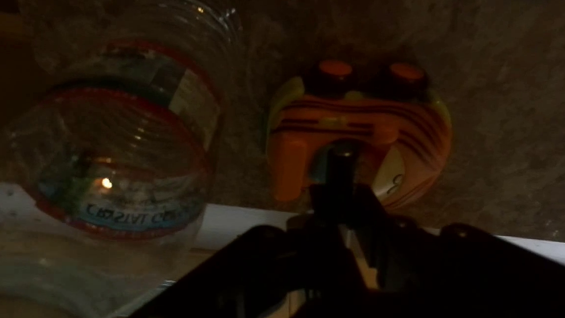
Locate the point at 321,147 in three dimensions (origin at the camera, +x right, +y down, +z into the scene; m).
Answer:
(0.023, -0.007, 0.214)

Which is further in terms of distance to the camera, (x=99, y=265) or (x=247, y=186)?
(x=247, y=186)

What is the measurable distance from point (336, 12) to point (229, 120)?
0.104 meters

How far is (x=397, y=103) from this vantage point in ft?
0.702

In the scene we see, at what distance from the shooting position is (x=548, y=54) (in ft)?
0.747

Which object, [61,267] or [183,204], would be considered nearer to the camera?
[61,267]

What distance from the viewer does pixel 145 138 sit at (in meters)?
0.100

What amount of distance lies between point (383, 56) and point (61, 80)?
183 mm

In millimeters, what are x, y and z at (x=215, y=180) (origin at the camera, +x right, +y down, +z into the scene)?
(-56, 18, 301)

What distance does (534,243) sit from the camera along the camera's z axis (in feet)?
1.385

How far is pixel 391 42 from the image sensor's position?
0.736 feet

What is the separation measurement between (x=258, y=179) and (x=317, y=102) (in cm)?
10.7

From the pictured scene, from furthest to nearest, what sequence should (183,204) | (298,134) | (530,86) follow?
1. (530,86)
2. (298,134)
3. (183,204)

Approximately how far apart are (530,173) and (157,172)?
0.302 metres

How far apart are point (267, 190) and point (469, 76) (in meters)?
0.172

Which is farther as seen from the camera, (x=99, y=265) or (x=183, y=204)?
(x=183, y=204)

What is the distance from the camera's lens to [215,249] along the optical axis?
43.8 centimetres

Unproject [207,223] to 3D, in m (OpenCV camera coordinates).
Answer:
(-0.083, 0.071, 0.399)

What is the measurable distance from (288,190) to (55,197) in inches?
6.12

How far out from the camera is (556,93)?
0.245 meters

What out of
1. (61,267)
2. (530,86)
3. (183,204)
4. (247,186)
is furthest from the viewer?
(247,186)

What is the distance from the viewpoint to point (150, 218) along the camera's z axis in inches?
3.81

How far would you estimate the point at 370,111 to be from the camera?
8.34 inches
